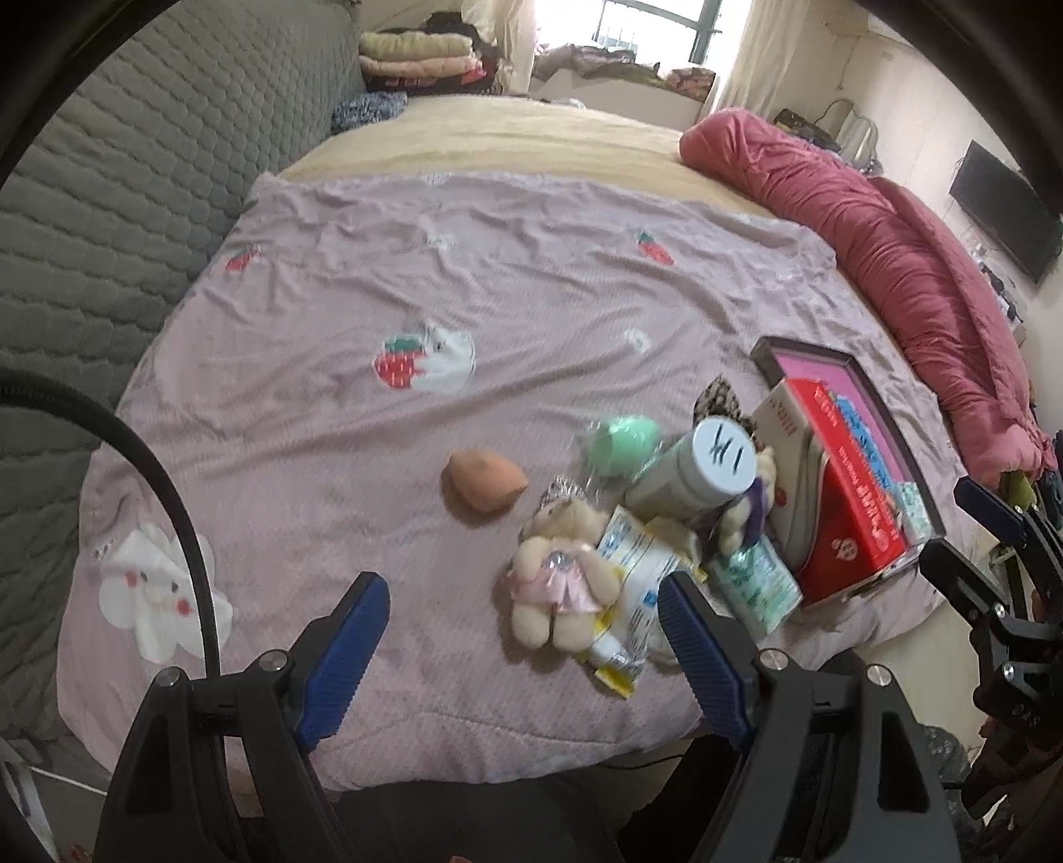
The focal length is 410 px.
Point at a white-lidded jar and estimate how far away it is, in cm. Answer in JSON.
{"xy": [703, 465], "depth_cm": 21.4}
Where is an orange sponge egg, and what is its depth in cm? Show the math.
Position in the image: (482, 481)
Endpoints: (458, 450), (511, 503)
Span in the image = sqrt((511 - 458)^2 + (503 - 450)^2) = 75 px
Actual span ≈ 4.9 cm
Depth = focal length * actual span / span in the image = 410 * 4.9 / 75 = 26.8 cm
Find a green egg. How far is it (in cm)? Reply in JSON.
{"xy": [628, 439], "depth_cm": 28.9}
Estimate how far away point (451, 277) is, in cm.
41.8
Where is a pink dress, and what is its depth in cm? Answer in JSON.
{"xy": [558, 585], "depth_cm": 22.3}
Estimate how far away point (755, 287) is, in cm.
51.9
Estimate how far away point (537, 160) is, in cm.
68.9
